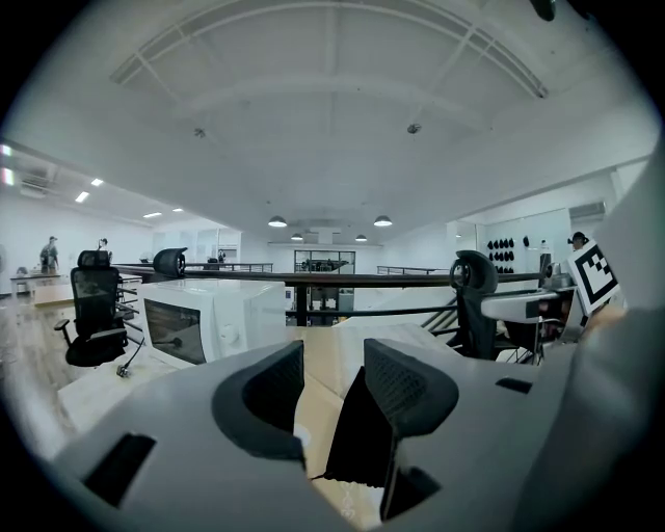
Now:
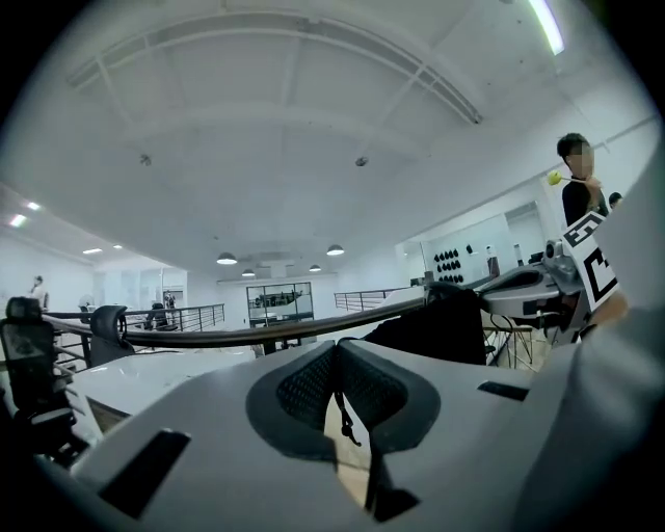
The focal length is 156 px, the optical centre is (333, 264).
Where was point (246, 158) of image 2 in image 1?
[296, 125]
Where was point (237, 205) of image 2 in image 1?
[288, 171]
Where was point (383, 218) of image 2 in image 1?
[438, 192]
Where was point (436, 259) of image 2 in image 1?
[490, 246]
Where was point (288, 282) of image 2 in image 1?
[333, 249]
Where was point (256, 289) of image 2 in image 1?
[303, 253]
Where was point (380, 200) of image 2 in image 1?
[436, 171]
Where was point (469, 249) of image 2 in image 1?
[525, 242]
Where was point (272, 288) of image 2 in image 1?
[318, 253]
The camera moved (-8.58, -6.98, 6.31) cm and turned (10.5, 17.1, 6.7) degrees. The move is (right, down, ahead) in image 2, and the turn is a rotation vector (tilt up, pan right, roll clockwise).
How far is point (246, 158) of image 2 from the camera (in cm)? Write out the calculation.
Match in image 1: (296, 125)
Lens distortion: too large to triangulate
Estimated depth ≈ 216.7 cm
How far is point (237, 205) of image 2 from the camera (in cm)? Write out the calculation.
Match in image 1: (288, 171)
Lens distortion: too large to triangulate
Estimated depth ≈ 311.7 cm
